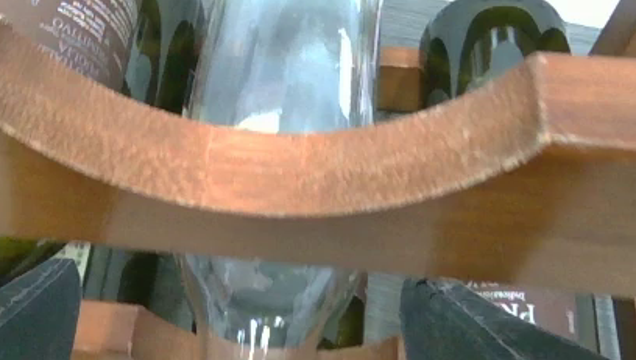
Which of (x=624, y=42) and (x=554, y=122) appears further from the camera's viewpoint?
(x=624, y=42)

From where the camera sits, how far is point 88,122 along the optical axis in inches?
3.60

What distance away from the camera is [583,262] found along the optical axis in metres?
0.10

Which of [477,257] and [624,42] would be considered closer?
[477,257]

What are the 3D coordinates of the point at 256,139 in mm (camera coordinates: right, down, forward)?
(-9, -6, 98)

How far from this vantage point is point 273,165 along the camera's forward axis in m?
0.10

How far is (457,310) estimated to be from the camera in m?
0.11

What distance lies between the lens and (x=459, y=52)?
336 millimetres

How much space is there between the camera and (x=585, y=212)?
0.09m

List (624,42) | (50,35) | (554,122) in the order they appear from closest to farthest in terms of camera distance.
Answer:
(554,122), (50,35), (624,42)

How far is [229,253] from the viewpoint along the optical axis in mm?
103

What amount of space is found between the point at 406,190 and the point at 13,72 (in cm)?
5.4

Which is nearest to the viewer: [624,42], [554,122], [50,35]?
[554,122]

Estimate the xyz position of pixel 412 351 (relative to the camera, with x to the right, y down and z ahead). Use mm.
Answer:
(19, 35, 141)

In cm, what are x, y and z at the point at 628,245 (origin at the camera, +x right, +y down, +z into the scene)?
(4.2, 0.9, 9.5)

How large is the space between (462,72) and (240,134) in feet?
0.82

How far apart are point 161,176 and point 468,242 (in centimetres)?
4.4

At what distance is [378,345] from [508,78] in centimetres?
11.0

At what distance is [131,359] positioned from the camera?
0.17 m

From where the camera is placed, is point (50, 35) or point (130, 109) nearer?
point (130, 109)

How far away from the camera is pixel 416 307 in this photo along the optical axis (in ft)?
0.45

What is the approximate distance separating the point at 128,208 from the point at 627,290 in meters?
0.07
